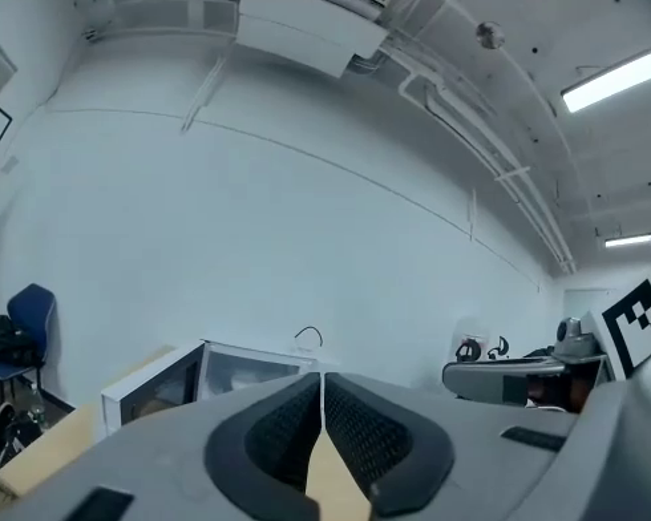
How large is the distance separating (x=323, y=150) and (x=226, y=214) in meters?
0.761

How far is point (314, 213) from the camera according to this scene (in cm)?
118.9

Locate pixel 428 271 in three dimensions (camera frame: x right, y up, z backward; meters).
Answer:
(0.803, -0.081, -1.473)

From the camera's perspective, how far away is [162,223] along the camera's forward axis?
87.0 cm

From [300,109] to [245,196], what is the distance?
79.4cm

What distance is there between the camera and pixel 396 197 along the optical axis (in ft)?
4.719

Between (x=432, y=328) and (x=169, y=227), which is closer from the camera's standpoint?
(x=169, y=227)

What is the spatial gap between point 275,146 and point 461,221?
173.4 centimetres

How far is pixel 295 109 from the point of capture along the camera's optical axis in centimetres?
123.7

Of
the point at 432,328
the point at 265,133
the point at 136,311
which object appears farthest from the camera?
the point at 432,328

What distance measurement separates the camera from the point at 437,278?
1506 mm

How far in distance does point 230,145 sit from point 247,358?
1169mm

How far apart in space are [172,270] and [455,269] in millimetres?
2058

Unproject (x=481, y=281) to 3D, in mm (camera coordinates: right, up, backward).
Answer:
(1598, -188, -1764)

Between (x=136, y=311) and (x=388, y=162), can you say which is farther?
(x=388, y=162)

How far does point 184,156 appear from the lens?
94.1 cm

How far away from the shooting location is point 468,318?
5.351 ft

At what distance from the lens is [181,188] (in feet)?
3.032

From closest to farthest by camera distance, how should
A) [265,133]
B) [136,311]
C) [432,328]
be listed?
1. [136,311]
2. [265,133]
3. [432,328]

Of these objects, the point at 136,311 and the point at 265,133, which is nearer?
the point at 136,311

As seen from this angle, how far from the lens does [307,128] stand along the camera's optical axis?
1250mm

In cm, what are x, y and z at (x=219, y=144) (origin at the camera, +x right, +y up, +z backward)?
(-62.0, 70.6, -102.7)

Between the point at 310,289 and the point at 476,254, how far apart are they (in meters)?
1.729
